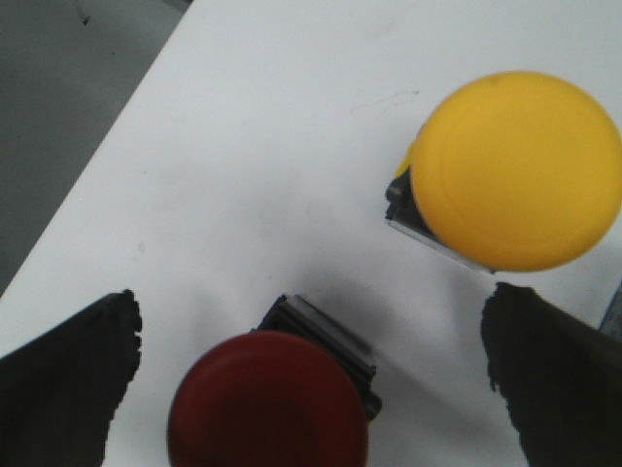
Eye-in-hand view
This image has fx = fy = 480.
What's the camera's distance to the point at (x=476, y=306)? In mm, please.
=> ~160 mm
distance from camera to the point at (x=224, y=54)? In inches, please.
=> ~7.1 in
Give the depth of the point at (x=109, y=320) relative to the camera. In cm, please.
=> ~9.0 cm
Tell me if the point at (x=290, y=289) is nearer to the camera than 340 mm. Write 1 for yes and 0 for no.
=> 1
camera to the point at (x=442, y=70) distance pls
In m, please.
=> ~0.170 m
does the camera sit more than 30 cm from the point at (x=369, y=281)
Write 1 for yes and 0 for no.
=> 0
